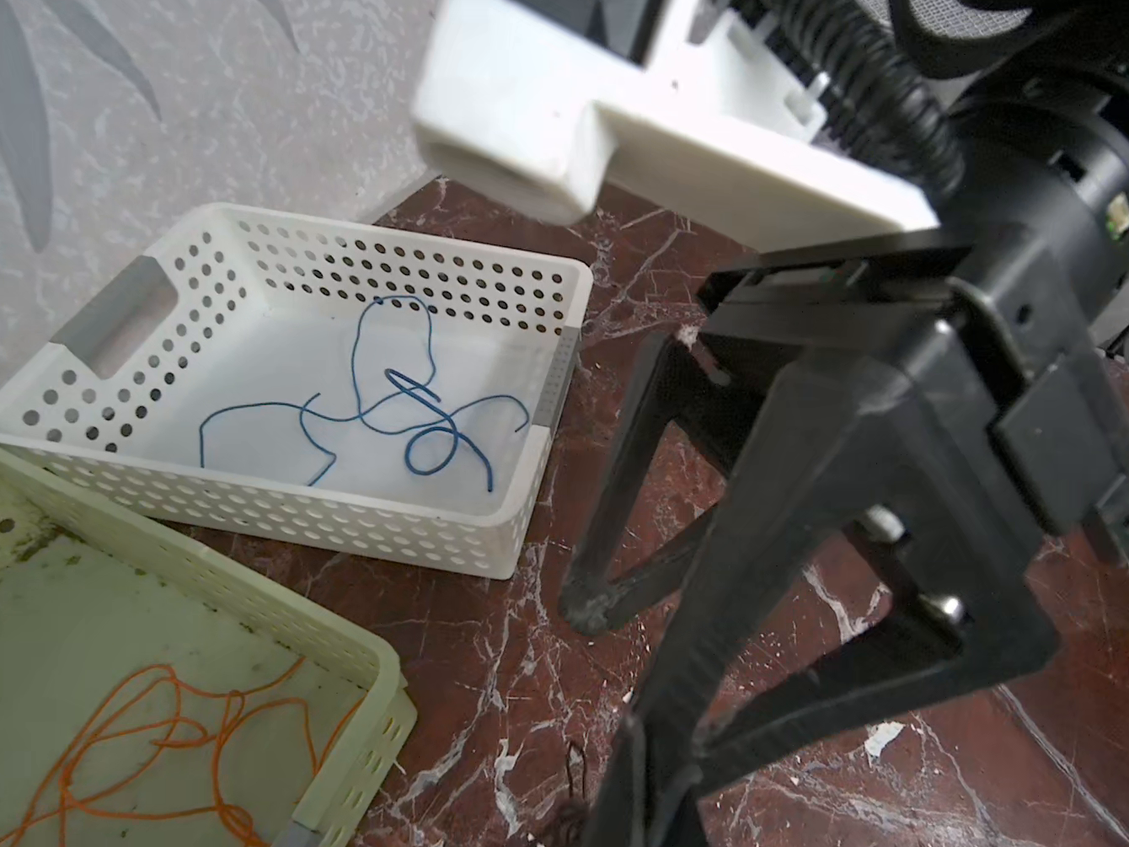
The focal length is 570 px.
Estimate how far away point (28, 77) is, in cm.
34.2
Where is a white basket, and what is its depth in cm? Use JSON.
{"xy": [281, 503], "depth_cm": 30.7}
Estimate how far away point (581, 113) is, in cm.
8.8
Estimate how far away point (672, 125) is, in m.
0.090
